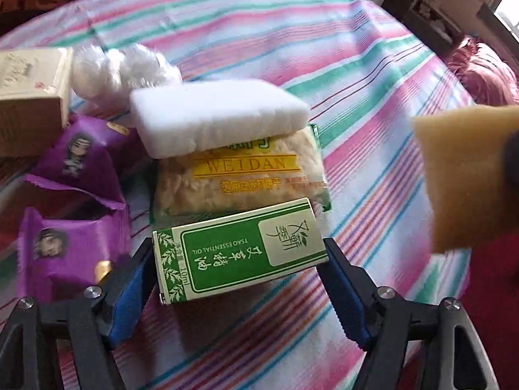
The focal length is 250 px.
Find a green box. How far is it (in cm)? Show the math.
Position in the image: (228, 253)
Edge pixels: (230, 215), (246, 286)
Size in the image = √((246 - 230)² + (286 - 215)²) = 73 px
Real size ≈ 2.8 cm
Depth = focal length · real size / size in the image = 250 · 2.8 / 73 = 9.6 cm
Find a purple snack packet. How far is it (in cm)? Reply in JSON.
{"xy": [85, 158], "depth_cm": 11.5}
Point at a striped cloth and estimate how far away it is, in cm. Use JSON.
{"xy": [265, 349], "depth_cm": 11.0}
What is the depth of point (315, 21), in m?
0.29
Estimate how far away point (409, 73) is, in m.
0.29
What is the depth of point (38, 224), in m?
0.09
